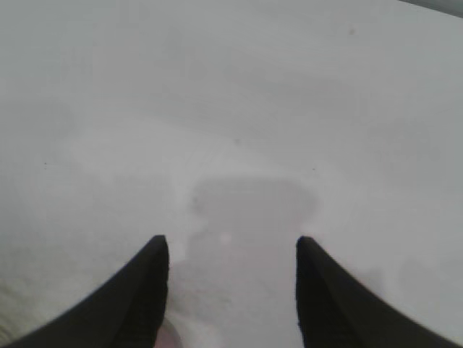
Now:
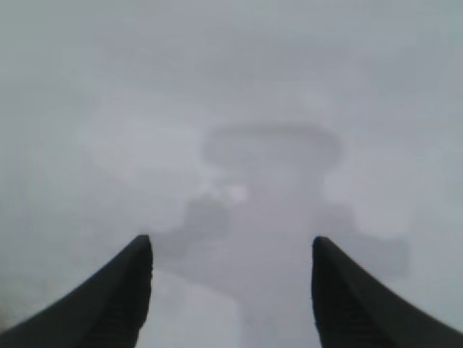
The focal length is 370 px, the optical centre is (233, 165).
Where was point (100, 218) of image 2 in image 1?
[242, 238]
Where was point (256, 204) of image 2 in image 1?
[391, 282]
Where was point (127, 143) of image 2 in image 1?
[287, 180]
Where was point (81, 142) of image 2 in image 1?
[245, 163]
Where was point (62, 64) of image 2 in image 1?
[251, 90]
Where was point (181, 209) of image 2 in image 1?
hidden
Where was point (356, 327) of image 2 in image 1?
on the gripper
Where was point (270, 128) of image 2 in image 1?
[424, 218]
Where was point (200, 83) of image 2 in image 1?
[371, 153]
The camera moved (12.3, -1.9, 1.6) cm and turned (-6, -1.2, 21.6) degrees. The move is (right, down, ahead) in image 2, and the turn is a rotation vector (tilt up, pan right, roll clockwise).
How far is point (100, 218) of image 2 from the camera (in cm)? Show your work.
In image 1: (242, 238)
Lens distortion: small
With the camera's turn undone = (242, 238) rotated by (6, 1.2, -21.6) degrees = (268, 190)
Parallax in x = 268 − 100 = 168 px
Pixels from centre = 268 − 233 = 35 px
Depth = (focal length × move right − pixels from centre × move ahead) / parallax = (370 × 12.3 − 35 × 1.6) / 168 = (4551 − 56) / 168 = 4495 / 168 = 26.8 cm
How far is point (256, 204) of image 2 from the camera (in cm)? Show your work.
In image 1: (391, 282)
Lens distortion: small
With the camera's turn undone = (391, 282) rotated by (6, 1.2, -21.6) degrees = (422, 176)
Parallax in x = 422 − 256 = 166 px
Pixels from centre = 422 − 233 = 189 px
Depth = (focal length × move right − pixels from centre × move ahead) / parallax = (370 × 12.3 − 189 × 1.6) / 166 = (4551 − 302.4) / 166 = 4248.6 / 166 = 25.6 cm
